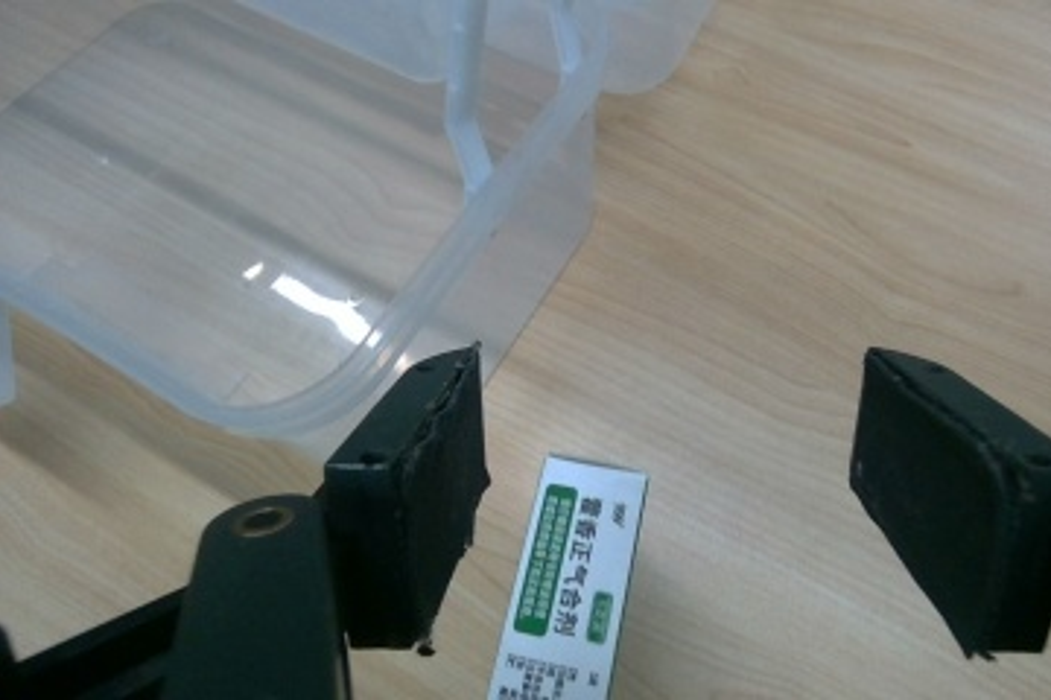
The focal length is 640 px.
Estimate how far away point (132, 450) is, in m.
0.26
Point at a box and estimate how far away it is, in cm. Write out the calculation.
Position in the image: (570, 590)
Opposite edges: (517, 576), (626, 596)
Size in pixels = sqrt((626 - 517)**2 + (596 - 576)**2) = 111 px
Physical size ~ 2.6 cm
Distance = focal length * physical size / size in pixels = 640 * 2.6 / 111 = 15.0 cm
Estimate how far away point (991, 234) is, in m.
0.31
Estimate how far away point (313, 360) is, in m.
0.28
